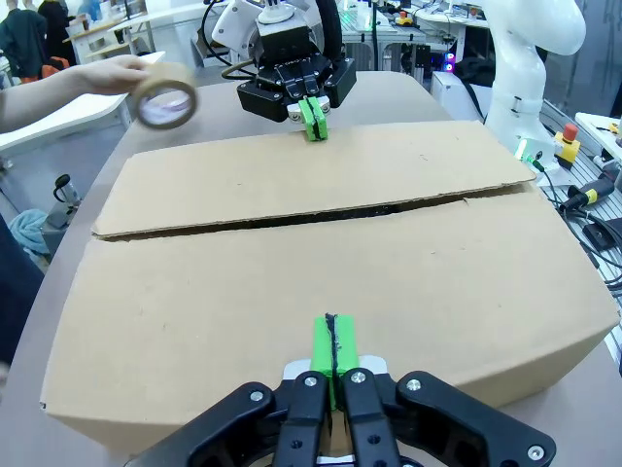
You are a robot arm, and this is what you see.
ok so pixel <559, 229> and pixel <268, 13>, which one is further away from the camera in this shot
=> Pixel <268, 13>.
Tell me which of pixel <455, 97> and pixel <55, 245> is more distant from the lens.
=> Pixel <455, 97>.
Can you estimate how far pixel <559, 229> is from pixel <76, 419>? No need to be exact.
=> ~321 millimeters.
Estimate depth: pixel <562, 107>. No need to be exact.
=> ~2757 millimeters.
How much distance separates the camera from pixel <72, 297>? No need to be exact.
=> ~184 millimeters.
